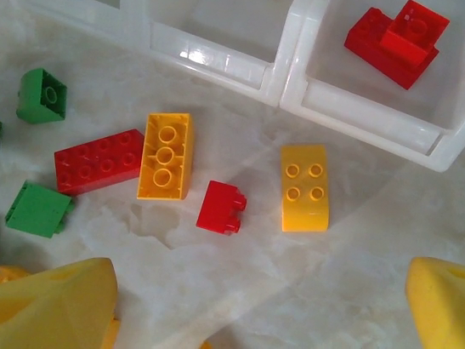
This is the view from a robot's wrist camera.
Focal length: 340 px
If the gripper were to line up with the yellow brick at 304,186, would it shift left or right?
Right
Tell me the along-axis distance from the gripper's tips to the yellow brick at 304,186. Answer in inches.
5.0 inches
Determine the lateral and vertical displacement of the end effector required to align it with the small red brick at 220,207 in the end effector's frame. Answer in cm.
Left 2.6 centimeters; down 5.7 centimeters
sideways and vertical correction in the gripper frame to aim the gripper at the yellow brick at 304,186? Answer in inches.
Right 1.2 inches; down 2.0 inches
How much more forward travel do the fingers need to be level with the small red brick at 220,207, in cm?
11.1 centimeters
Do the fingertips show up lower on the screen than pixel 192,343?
No
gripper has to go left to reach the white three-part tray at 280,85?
No
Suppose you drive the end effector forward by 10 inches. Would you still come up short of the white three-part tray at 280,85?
No
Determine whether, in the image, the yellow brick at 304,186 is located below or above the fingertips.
Above
